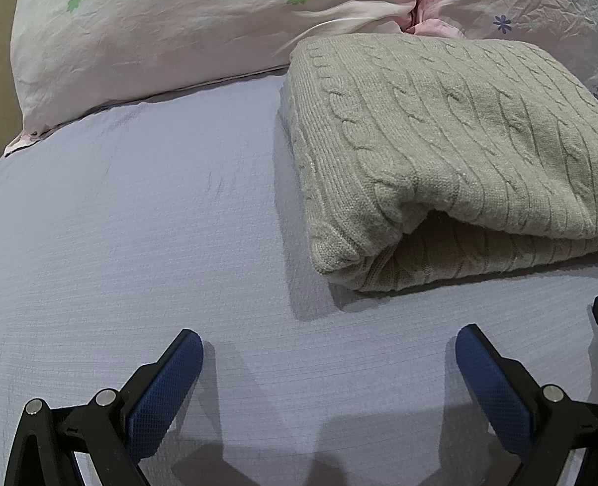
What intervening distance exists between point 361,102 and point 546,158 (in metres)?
0.093

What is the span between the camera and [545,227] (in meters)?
0.101

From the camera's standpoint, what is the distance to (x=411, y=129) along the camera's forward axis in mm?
110

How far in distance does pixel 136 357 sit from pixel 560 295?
211 mm

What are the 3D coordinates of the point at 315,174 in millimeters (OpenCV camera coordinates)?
(6, -26, 113)

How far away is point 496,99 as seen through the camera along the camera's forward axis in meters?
0.110

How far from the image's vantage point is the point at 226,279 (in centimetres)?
14.0

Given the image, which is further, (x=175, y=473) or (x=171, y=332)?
(x=171, y=332)

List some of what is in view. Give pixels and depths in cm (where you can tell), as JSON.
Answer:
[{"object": "beige cable-knit sweater", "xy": [470, 140]}, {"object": "lilac bed sheet", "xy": [133, 229], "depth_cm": 16.6}]

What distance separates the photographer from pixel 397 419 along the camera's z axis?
9.6 cm

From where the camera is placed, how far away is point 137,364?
0.388 ft

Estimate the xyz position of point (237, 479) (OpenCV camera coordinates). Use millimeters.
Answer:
(-26, 88, 88)

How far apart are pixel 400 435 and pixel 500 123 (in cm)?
14.1

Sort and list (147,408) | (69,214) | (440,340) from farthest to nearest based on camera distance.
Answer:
1. (69,214)
2. (440,340)
3. (147,408)

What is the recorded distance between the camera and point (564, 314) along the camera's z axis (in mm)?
107

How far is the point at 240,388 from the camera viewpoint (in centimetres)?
11.0

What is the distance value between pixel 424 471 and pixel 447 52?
8.25 inches

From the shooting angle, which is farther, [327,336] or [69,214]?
[69,214]
